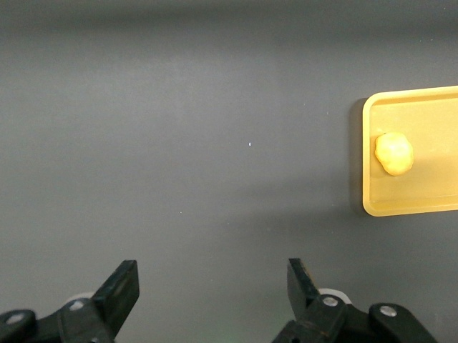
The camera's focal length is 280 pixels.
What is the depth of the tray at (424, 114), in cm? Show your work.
True size ≈ 26.5 cm
Edge pixels: (410, 90), (410, 213)
Apparent size = 213 - 90 = 123 px
Depth = focal length * true size / apparent size = 280 * 26.5 / 123 = 60.3 cm
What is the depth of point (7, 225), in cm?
64.1
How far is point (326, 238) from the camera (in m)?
0.646
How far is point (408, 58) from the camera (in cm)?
57.3
